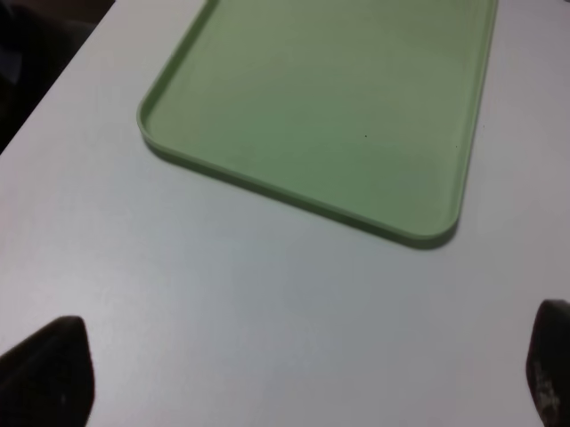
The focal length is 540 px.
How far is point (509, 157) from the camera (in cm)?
45.5
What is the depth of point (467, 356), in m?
0.36
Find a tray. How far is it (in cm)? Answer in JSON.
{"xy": [338, 107], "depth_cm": 45.9}
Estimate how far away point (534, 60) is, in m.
0.52
